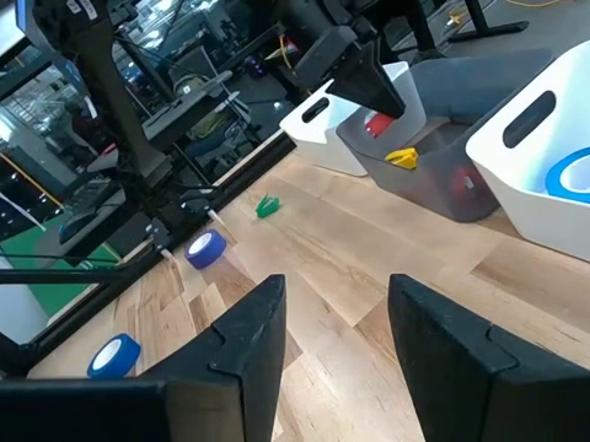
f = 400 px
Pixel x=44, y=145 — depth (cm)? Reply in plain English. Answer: The image puts pixel x=44, y=145 at a depth of 335.8 centimetres.
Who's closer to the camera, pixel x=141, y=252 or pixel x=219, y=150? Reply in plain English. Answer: Between pixel x=141, y=252 and pixel x=219, y=150, the one closer to the camera is pixel x=141, y=252.
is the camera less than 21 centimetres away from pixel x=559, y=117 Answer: No
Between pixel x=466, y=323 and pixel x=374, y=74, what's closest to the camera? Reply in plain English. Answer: Of the two, pixel x=466, y=323 and pixel x=374, y=74, the one nearest the camera is pixel x=466, y=323.
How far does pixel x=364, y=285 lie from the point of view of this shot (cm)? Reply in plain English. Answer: Relative to the camera, pixel x=364, y=285 sits at a depth of 35.0 centimetres.
